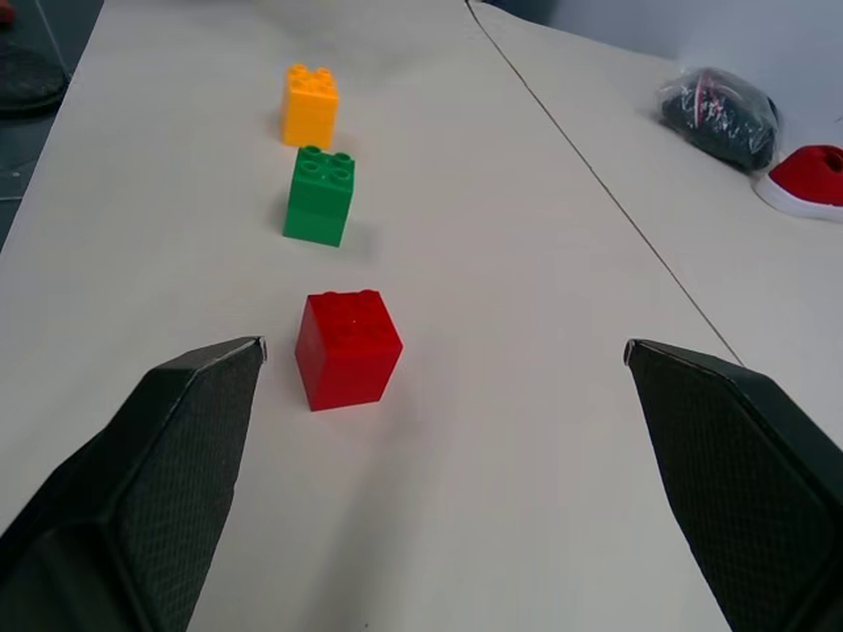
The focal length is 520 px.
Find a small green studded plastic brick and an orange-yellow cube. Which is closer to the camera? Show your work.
Small green studded plastic brick: pixel (323, 177), depth ~ 25.6 cm
Orange-yellow cube: pixel (311, 98), depth ~ 31.1 cm
Comparison: 25.6 < 31.1
Closer: small green studded plastic brick
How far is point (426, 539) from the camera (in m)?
0.181
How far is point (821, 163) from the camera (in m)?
0.520
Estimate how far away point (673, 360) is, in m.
0.082
